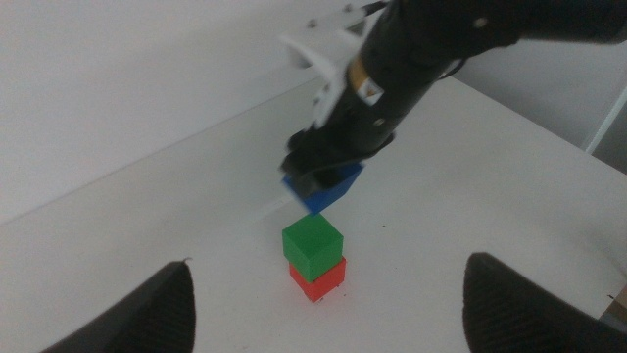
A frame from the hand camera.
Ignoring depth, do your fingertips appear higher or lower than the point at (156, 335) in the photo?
Higher
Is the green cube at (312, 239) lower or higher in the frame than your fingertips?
Higher
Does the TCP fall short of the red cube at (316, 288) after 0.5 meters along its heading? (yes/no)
No
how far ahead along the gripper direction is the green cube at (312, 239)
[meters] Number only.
0.334
